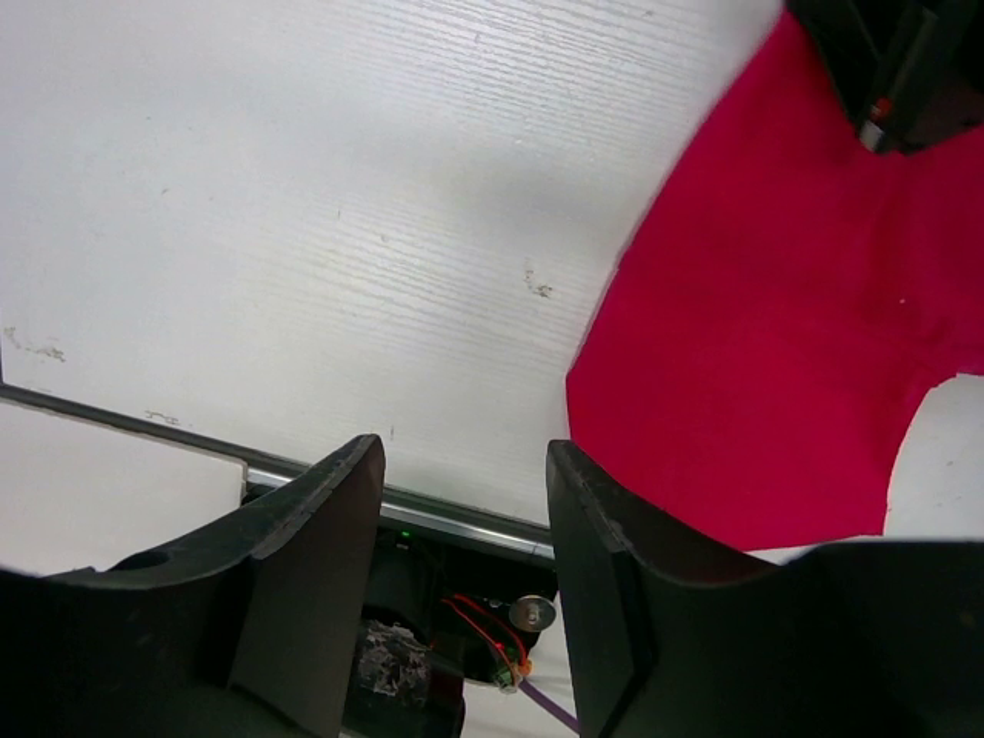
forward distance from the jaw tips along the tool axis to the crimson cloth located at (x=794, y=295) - 0.139 m.
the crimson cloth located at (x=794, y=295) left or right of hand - Right.
